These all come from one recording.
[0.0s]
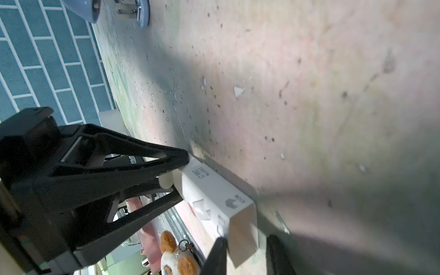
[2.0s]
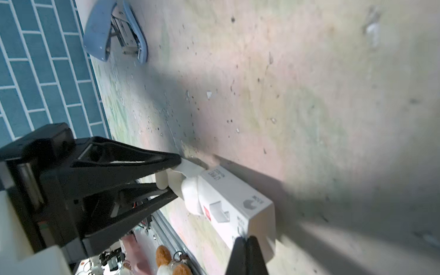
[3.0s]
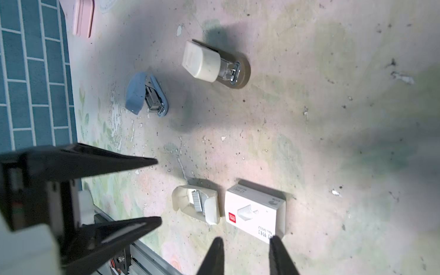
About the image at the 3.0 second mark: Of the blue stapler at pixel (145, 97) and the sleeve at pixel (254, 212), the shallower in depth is the sleeve.
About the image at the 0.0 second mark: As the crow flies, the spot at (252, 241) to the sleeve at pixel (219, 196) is 2.7 cm.
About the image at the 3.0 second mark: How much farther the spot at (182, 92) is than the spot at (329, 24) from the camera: 12.9 cm.
